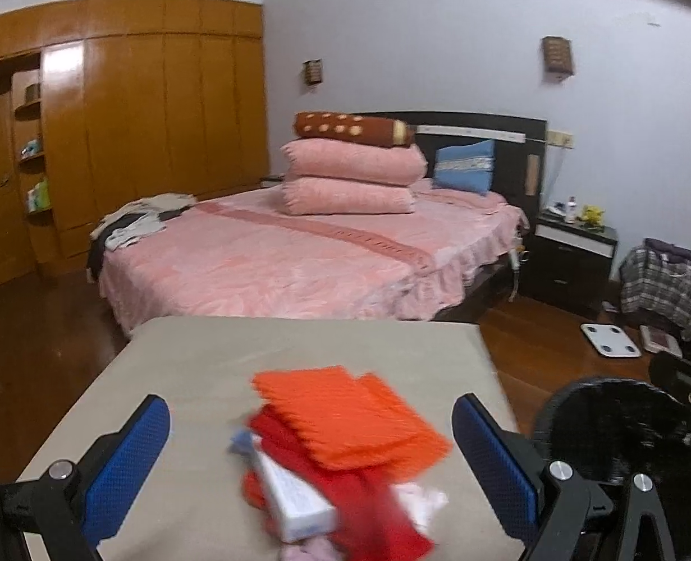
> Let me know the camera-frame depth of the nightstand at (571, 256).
157.3 cm.
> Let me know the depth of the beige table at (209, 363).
46.1 cm.
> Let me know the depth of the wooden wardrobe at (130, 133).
243.5 cm.
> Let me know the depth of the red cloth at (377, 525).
19.4 cm.
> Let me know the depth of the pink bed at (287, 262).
98.5 cm.
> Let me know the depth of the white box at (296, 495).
20.4 cm.
